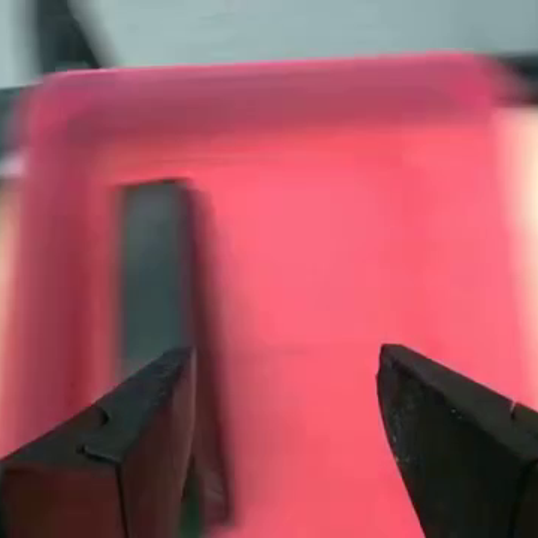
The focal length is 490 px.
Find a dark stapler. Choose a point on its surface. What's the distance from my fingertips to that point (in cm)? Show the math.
Where the fingertips would meet: at (283, 359), depth ≈ 11.0 cm
Dark stapler: at (156, 284), depth ≈ 18.6 cm
Forward = object depth − fingertip depth = 18.6 − 11.0 = 7.6 cm
Right of the fingertips ≈ -4.1 cm
Down from the fingertips ≈ -1.5 cm
Distance = √(forward² + right² + down²) = √(7.6² + (-4.1)² + (-1.5)²) = 8.8 cm
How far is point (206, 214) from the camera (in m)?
0.241
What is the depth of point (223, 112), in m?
0.223
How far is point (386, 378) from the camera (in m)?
0.100
